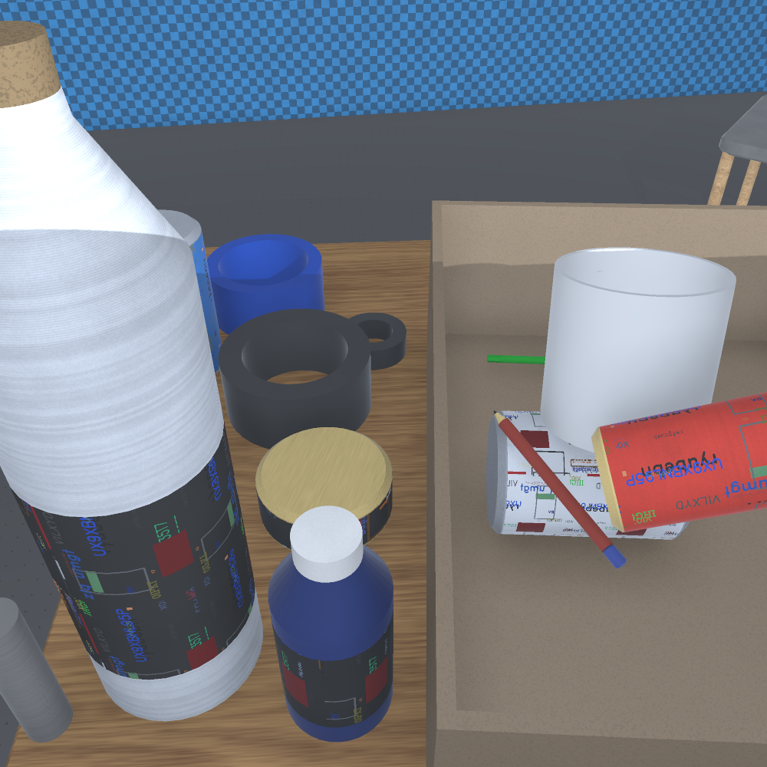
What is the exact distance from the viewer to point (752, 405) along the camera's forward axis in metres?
0.34

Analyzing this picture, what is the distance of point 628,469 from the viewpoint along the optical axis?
0.34 metres

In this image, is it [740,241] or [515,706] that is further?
[740,241]

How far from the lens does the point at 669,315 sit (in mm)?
359

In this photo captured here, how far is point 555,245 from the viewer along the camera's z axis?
22.44 inches

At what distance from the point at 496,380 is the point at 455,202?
0.14 metres

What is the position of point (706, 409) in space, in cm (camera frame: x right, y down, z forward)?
(15.2, 1.2, 35.1)

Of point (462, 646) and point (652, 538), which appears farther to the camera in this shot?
point (652, 538)

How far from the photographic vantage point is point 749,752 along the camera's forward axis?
0.25 m

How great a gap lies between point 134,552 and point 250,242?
41.4 centimetres

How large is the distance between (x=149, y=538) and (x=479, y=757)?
14.7cm

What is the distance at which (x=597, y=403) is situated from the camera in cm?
38.9

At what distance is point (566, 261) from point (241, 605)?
0.25 metres

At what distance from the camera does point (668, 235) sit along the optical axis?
56.0 centimetres

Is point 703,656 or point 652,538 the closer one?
point 703,656

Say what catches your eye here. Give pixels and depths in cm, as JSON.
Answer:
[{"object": "mug", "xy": [631, 337], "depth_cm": 36.7}]

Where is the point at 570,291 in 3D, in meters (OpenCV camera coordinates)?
(0.096, -0.047, 0.383)

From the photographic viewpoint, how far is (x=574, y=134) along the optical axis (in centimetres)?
294.6
